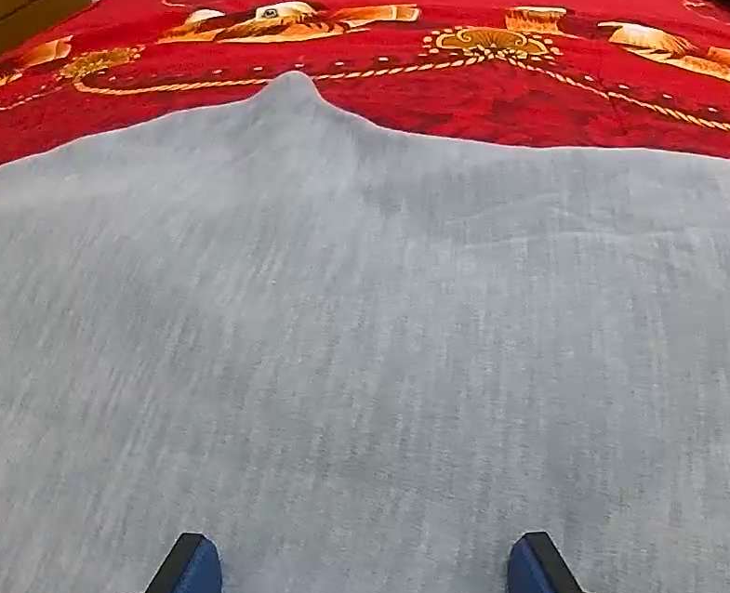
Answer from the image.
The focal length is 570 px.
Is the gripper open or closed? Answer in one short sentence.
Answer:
The gripper is open.
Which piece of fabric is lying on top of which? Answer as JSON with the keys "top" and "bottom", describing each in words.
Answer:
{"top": "plain grey cloth", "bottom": "red fabric with a gold pattern"}
Report the point-to-point distance between the point at (188, 142) and the spot at (367, 368). Measure in inches.
Answer:
5.1 inches.
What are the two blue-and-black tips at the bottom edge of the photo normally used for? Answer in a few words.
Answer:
Gripping and picking up objects
